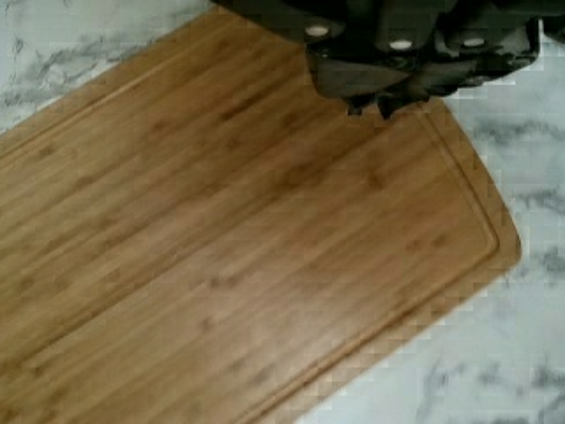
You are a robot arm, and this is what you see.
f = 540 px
At what distance from the camera does pixel (290, 347) appear? Tell me briefly. Somewhere near 0.389 m.
Next, the distance between pixel (290, 347) and pixel (182, 106). Tell me briefly. Close to 0.200 m.
Pixel (465, 159) is how far from the camera? Tell me briefly. Approximately 0.414 m.
How far away does pixel (530, 152) sit from the point where this was shot? Tell me briefly. About 0.433 m.
Can you measure pixel (410, 205) to pixel (465, 159)? Tell me briefly. About 0.056 m.
How far back from the lens is pixel (143, 398)? Tell me briefly. About 0.383 m from the camera.
Looking at this photo, what's the depth of pixel (410, 205)? Tell me briefly. Looks like 0.407 m.
